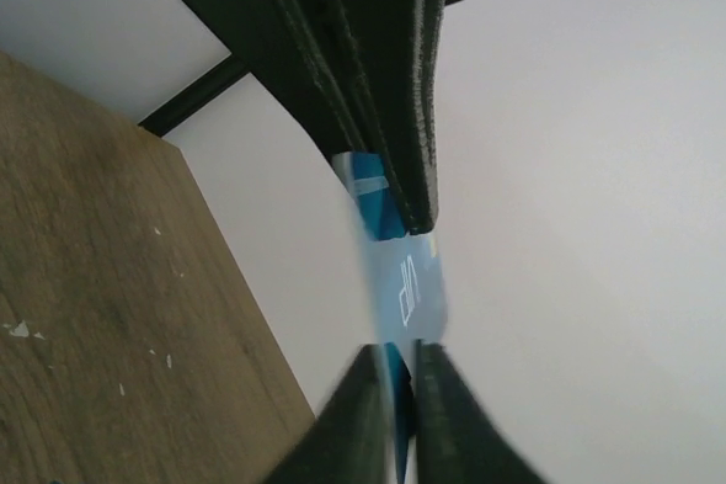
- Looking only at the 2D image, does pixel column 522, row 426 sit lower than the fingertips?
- Yes.
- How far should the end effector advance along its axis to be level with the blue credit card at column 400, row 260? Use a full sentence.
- Moving straight along its axis, the tool tip reaches the level of the blue credit card at column 400, row 260 after 0.020 m.
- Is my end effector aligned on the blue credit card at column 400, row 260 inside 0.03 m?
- Yes
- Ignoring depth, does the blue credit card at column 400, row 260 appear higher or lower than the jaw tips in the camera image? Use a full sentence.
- The blue credit card at column 400, row 260 is higher in the camera image.
